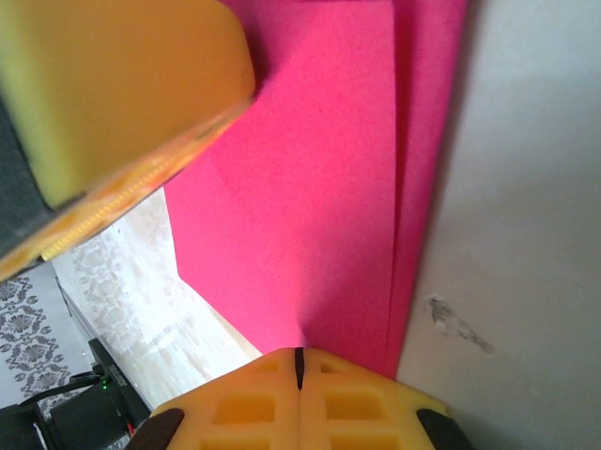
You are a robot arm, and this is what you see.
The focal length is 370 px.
1. How far into the scene is point (365, 189), counting from the camera (millimeters)? Reply in plain English.
The camera is 61 mm from point (365, 189).
2. Is it more than 200 mm from the camera to point (77, 434)? True or false?
true
3. Who's farther from the camera here, point (74, 425) or point (306, 356)? Reply in plain English.
That would be point (74, 425).
4. How much distance separates the camera from point (457, 393) (millimeters)? Reply in plain English.
Its depth is about 63 mm.
5. depth from camera for point (33, 415)
(in millimeters) Reply in plain English.
Roughly 348 mm.
6. What is the distance between the camera and point (210, 353) (millimeters)? Reply in plain English.
Roughly 152 mm.
7. Point (33, 415) to point (365, 189), how far (millimeters)? Reply in plain English.
Estimated: 432 mm.
8. Tell me the distance between point (306, 356) and point (210, 353). (in millimeters) Reply in plain English.
Approximately 82 mm.
